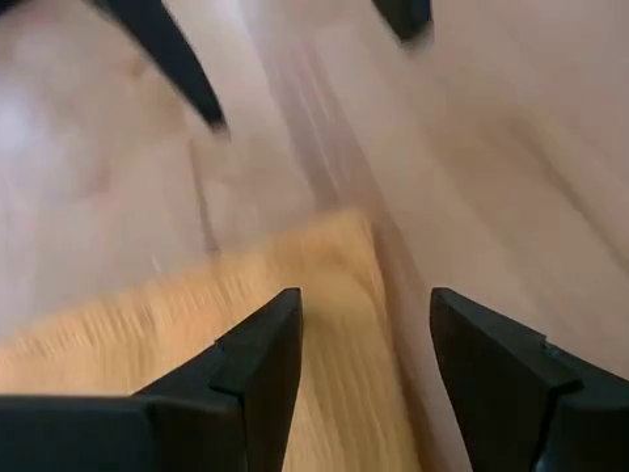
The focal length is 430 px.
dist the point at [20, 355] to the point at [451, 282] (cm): 18.6
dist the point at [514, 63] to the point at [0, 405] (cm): 17.6
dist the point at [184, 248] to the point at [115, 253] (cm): 3.9
